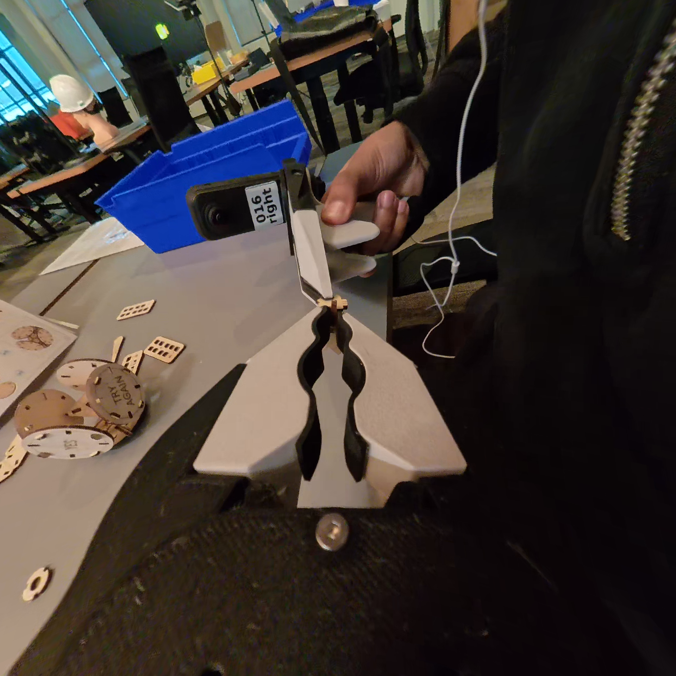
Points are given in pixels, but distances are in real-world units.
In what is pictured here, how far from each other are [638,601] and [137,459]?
1.010 feet

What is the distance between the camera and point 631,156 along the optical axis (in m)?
0.08

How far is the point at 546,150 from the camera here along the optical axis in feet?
0.37

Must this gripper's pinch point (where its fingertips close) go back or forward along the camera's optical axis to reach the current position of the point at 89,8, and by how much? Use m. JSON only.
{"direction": "forward", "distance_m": 4.119}

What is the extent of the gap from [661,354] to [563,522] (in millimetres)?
82

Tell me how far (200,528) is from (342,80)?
2444 millimetres

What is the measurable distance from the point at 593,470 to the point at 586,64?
0.490 ft

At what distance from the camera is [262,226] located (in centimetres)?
27.6

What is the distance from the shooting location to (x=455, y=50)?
0.23 m

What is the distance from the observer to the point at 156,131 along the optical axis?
173.1cm

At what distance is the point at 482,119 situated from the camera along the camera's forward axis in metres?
0.23

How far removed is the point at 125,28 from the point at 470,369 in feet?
23.74

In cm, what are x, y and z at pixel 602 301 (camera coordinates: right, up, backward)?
(11.0, 1.5, -11.7)

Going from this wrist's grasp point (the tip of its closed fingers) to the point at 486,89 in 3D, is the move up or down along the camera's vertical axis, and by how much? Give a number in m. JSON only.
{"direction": "up", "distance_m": 0.181}

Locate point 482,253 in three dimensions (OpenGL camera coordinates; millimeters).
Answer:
(176, 103, -345)

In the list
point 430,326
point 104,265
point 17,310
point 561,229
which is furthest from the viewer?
point 104,265

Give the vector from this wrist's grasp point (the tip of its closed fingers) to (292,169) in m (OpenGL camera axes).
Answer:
(-0.032, 0.104, -0.046)

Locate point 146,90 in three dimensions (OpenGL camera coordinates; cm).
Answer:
(-108.6, 140.6, -161.0)

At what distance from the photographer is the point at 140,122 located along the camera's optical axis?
93.98 inches

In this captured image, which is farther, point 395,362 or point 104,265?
point 104,265

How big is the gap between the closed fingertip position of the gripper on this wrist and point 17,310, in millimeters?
459

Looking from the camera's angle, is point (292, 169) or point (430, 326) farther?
point (430, 326)

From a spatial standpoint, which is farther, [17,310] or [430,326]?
[17,310]

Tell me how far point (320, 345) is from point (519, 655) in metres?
0.08

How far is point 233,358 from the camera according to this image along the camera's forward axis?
279 millimetres

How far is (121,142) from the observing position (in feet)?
6.10

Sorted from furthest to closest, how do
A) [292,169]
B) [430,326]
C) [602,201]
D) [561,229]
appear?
[430,326] > [292,169] > [561,229] > [602,201]
